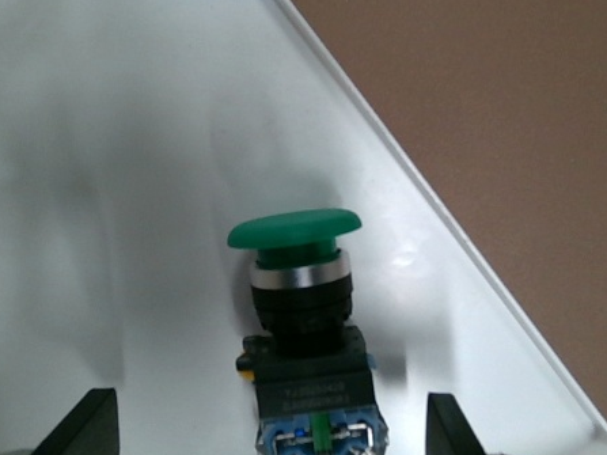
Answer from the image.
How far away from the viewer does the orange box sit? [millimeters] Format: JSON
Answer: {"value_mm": null}
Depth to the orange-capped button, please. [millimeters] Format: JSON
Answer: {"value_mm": null}
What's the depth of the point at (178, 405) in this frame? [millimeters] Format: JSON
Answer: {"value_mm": 175}
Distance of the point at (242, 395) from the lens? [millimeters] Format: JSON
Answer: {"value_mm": 174}
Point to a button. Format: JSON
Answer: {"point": [306, 334]}
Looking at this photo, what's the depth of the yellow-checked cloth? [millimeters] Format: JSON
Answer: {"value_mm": null}
